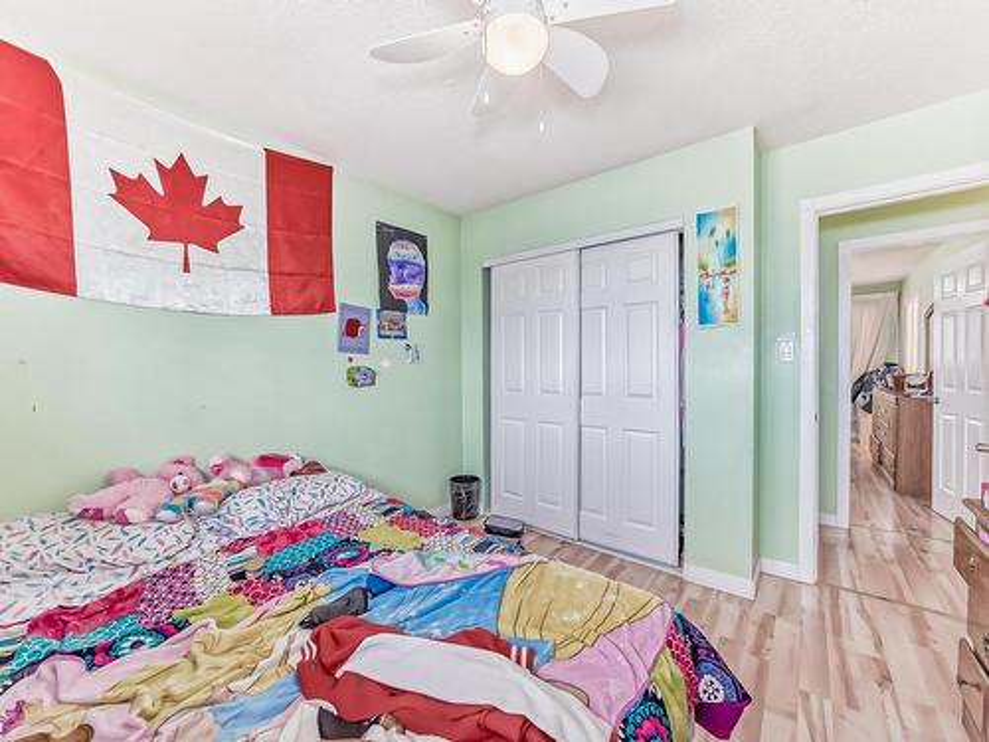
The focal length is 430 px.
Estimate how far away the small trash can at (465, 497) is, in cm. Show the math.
Endpoints: (465, 473), (465, 521)
Actual size: about 36.8 cm
Size in pixels = 521 - 473 = 48 px
Distance = focal length * actual size / size in pixels = 430 * 36.8 / 48 = 329.7 cm
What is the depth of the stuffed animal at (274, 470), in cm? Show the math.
Endpoints: (251, 471), (303, 460)
Actual size: about 27.7 cm
Size in pixels = sqrt((303 - 251)^2 + (471 - 460)^2) = 53 px
Distance = focal length * actual size / size in pixels = 430 * 27.7 / 53 = 224.7 cm
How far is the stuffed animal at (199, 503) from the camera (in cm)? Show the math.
Endpoints: (155, 517), (243, 485)
Actual size: about 39.7 cm
Size in pixels = sqrt((243 - 155)^2 + (517 - 485)^2) = 94 px
Distance = focal length * actual size / size in pixels = 430 * 39.7 / 94 = 181.6 cm
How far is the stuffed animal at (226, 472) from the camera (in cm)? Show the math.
Endpoints: (206, 465), (253, 475)
Actual size: about 23.3 cm
Size in pixels = sqrt((253 - 206)^2 + (475 - 465)^2) = 48 px
Distance = focal length * actual size / size in pixels = 430 * 23.3 / 48 = 208.7 cm
